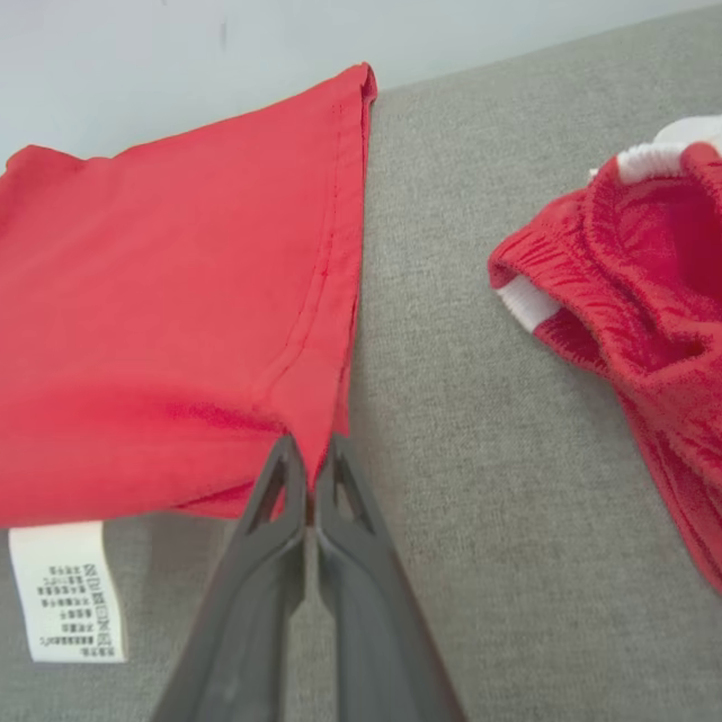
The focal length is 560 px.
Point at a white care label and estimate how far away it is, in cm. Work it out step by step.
Position in the image: (68, 593)
Edges: (53, 526), (81, 663)
Size in pixels = √((81 - 53)² + (663 - 526)²) = 140 px
Actual size ≈ 3.0 cm
Distance from the camera = focal length · actual size / size in pixels = 560 · 3.0 / 140 = 12.0 cm
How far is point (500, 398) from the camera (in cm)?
17.0
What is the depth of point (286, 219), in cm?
23.5
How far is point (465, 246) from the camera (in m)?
0.21
